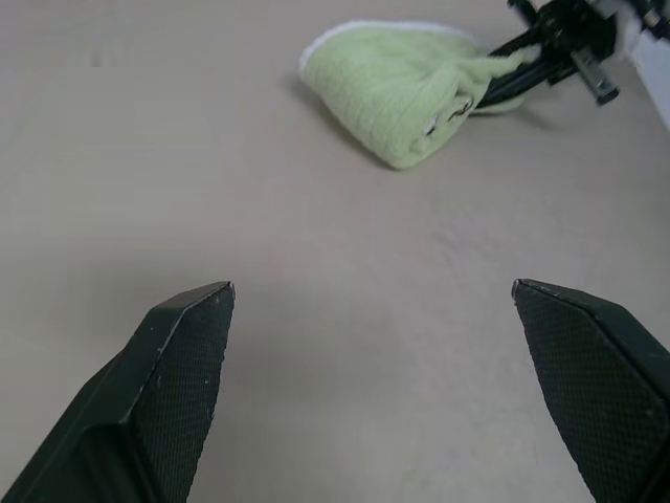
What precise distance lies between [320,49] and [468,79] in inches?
3.76

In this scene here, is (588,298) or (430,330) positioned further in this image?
(430,330)

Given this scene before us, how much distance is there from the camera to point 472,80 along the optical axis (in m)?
0.25

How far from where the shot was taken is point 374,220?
0.22 meters

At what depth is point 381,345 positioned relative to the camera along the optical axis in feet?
0.59

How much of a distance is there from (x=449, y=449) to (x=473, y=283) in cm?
8.1

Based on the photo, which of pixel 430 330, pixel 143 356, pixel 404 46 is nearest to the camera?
pixel 143 356

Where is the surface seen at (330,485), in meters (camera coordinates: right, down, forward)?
(-0.002, 0.079, 0.138)

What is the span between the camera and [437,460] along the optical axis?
15.7 centimetres

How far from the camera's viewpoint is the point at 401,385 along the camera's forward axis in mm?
170

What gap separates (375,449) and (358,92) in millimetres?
195

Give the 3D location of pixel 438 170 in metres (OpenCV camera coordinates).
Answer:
(0.063, -0.051, 0.252)

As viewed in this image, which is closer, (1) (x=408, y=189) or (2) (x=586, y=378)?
(2) (x=586, y=378)

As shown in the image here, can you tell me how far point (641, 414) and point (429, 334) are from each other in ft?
0.41

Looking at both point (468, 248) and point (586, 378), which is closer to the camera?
point (586, 378)

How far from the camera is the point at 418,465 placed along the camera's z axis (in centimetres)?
15.4

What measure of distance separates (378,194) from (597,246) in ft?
0.42

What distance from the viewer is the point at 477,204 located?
240 millimetres

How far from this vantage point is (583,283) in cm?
21.4

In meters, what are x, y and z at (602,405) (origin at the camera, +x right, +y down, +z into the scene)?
(0.046, 0.026, 0.069)

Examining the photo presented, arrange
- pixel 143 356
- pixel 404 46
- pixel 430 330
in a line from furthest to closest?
pixel 404 46 > pixel 430 330 > pixel 143 356

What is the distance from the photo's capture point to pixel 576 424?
7.7cm

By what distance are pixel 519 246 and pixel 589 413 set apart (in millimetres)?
165
